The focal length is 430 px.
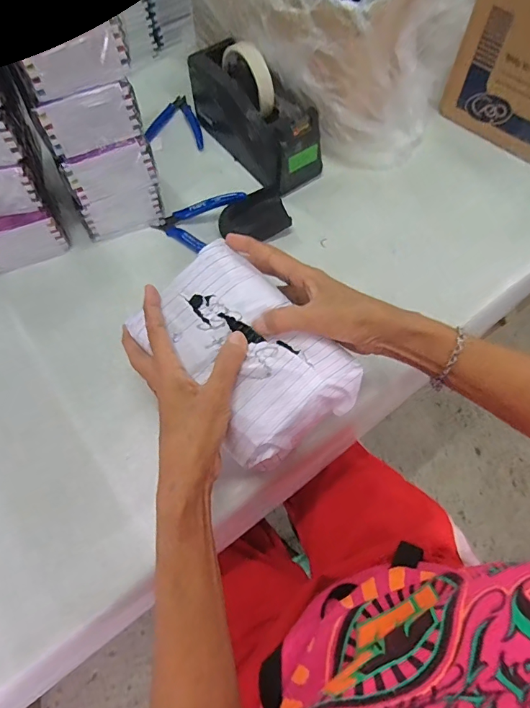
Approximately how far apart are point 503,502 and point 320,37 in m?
1.138

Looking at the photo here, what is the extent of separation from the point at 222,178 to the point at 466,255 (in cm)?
31.9

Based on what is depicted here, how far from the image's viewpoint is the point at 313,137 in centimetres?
51.8

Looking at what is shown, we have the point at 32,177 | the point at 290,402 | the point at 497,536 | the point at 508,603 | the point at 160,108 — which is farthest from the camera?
the point at 497,536

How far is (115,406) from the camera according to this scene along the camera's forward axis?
44.4 centimetres

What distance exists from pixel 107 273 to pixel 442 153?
0.459 meters

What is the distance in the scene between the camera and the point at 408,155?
0.571 m

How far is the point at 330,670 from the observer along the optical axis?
348mm

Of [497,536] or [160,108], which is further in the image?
[497,536]

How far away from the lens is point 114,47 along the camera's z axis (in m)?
0.385

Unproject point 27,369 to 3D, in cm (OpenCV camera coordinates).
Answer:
(-24.7, 1.6, 45.1)

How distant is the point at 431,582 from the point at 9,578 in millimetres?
350

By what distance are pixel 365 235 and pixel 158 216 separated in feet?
0.842

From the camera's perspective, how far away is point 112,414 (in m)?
0.439

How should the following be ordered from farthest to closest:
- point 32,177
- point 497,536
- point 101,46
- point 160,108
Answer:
1. point 497,536
2. point 160,108
3. point 32,177
4. point 101,46

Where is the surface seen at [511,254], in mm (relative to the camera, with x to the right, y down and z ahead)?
(289, -116, 508)

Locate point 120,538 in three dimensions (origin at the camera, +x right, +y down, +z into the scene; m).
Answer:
(-0.129, 0.165, 0.388)

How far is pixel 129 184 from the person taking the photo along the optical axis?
481mm

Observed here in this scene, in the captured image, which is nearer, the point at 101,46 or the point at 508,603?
the point at 508,603

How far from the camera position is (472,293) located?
1.616 feet

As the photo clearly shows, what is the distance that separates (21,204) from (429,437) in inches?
43.23

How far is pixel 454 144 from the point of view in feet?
1.910

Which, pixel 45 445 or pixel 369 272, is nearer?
pixel 45 445
